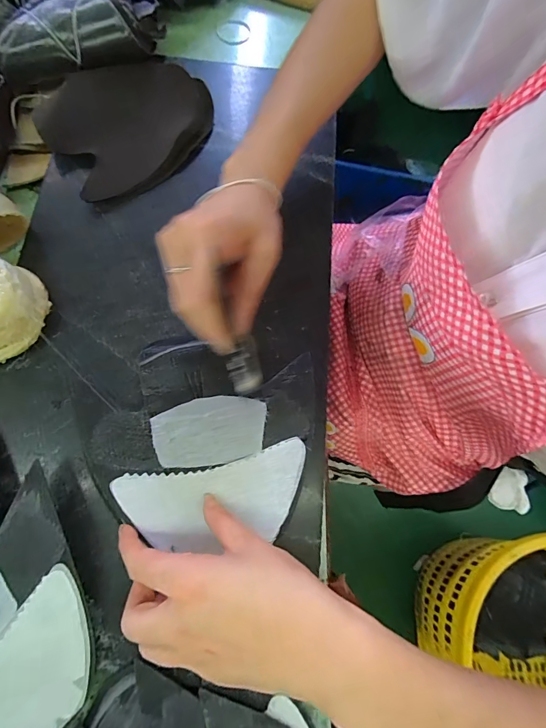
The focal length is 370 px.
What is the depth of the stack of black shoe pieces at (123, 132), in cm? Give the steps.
Edges: (56, 155), (183, 67)
True span ~ 15.8 cm
Span in the image = sqrt((183 - 56)**2 + (155 - 67)**2) = 155 px
Distance = focal length * true span / span in the image = 370 * 15.8 / 155 = 37.7 cm
